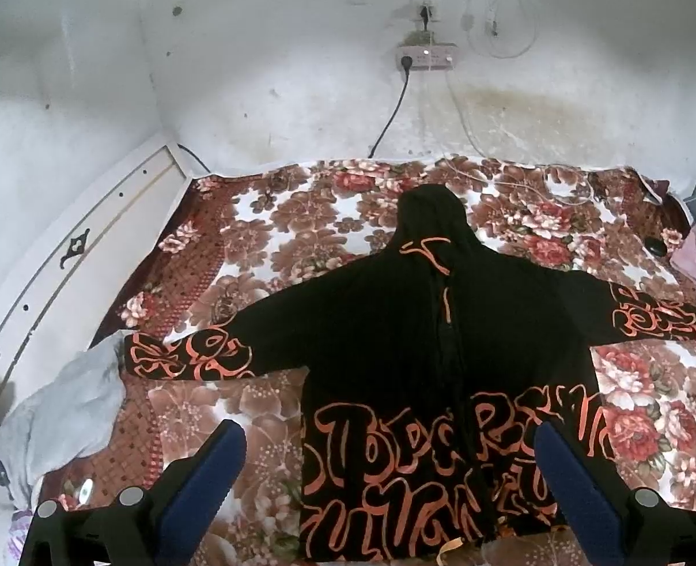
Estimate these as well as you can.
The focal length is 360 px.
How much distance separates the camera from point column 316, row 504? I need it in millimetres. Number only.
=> 458
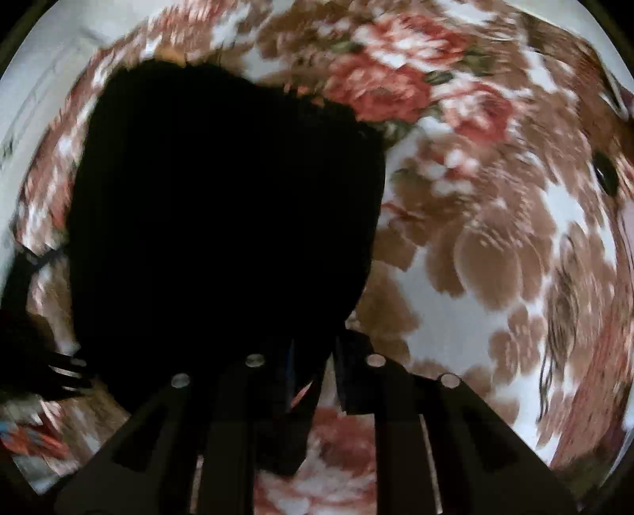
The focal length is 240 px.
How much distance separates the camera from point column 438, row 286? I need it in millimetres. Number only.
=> 198
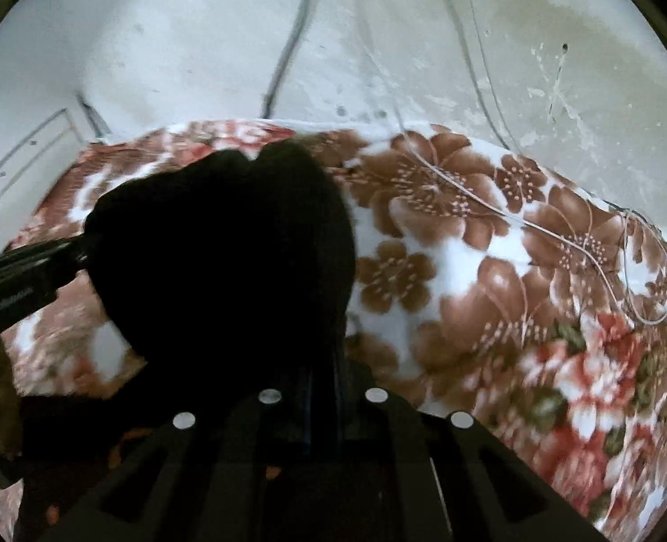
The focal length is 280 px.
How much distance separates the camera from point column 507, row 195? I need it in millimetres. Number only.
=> 292
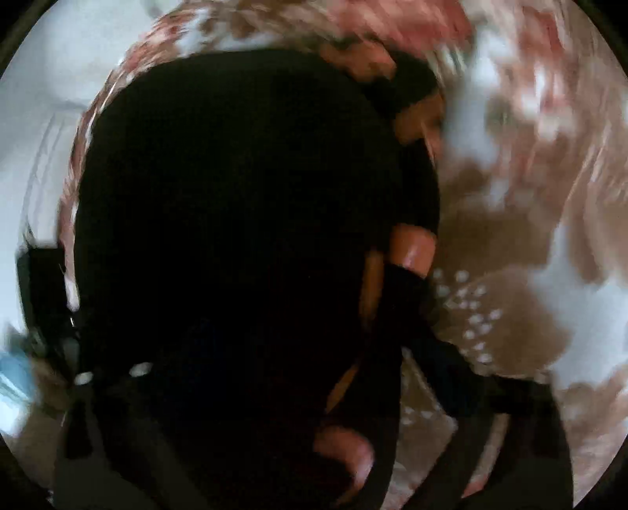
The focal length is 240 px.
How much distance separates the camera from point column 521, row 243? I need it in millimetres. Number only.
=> 90
